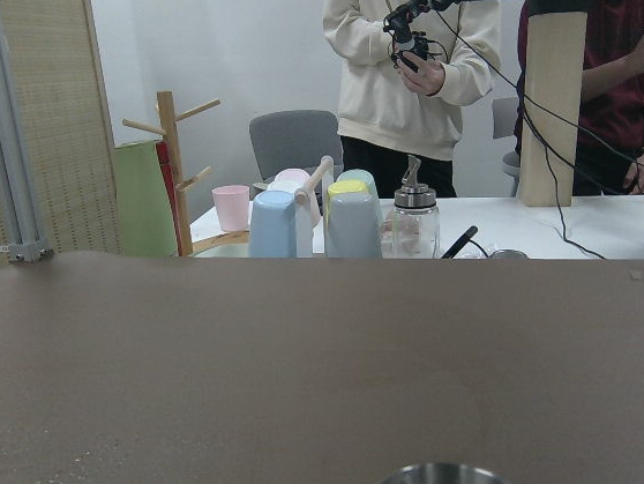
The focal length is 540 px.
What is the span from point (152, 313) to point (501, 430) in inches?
13.00

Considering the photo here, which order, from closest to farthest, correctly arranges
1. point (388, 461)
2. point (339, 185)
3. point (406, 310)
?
point (388, 461) < point (406, 310) < point (339, 185)

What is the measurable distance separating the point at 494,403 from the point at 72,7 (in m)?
1.673

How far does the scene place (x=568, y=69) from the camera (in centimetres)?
107.0

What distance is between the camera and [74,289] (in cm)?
57.5

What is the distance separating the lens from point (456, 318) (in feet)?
1.554

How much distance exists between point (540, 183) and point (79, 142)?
129.9 cm

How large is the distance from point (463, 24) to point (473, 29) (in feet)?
0.106

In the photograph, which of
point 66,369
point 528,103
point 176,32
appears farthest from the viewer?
point 176,32

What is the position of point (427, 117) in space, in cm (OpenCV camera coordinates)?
(30.0, -35.5, 151.7)

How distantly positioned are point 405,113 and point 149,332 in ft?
3.885

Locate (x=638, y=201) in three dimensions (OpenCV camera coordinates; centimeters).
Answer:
(69.3, -8.8, 116.2)

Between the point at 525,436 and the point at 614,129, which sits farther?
the point at 614,129

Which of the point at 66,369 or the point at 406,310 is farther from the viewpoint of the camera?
the point at 406,310

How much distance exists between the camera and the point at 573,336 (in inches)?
17.05

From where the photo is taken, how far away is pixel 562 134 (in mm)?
1107

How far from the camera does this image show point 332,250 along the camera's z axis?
0.670 metres

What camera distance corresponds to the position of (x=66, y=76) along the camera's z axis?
1.551m

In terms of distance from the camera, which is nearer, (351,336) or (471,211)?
(351,336)

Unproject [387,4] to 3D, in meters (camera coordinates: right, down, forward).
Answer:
(0.175, -0.639, 1.427)

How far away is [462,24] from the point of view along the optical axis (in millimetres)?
1391

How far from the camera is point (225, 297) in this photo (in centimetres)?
54.1

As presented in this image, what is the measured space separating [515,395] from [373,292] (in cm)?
19.4
